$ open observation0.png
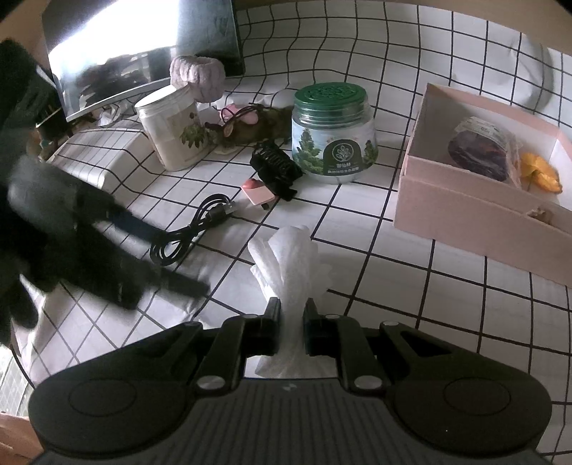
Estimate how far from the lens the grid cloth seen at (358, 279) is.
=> 7.1 inches
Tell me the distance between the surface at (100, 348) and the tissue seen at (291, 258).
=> 7.2 inches
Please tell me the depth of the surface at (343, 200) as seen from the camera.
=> 9.2 inches
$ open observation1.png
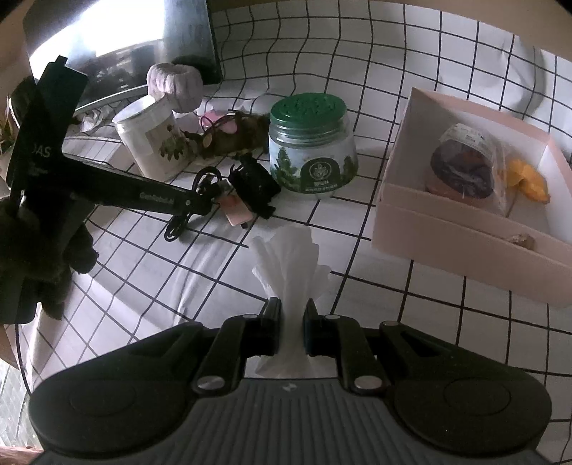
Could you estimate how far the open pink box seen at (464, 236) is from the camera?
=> 5.9 inches
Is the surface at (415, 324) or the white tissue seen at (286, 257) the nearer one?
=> The white tissue seen at (286, 257)
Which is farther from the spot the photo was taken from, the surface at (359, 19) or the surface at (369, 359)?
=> The surface at (359, 19)
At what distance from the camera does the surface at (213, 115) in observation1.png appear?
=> 13.5 inches
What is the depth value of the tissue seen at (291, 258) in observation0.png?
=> 5.5 inches
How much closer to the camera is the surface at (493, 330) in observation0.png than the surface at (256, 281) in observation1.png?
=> 2.9 inches
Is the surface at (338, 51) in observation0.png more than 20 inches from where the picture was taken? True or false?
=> False
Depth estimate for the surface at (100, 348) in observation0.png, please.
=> 6.7 inches
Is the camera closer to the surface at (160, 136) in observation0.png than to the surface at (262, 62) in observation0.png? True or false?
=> True
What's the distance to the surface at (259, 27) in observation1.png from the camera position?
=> 12.6 inches
